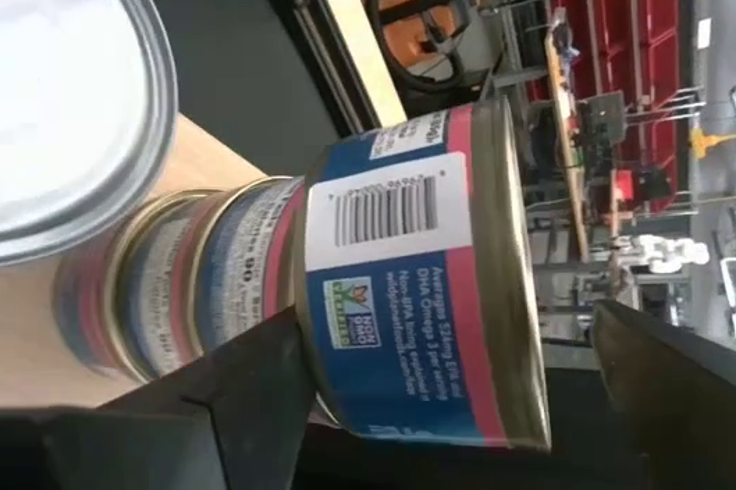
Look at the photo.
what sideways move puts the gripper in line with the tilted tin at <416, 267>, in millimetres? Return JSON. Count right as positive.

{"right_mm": -11}

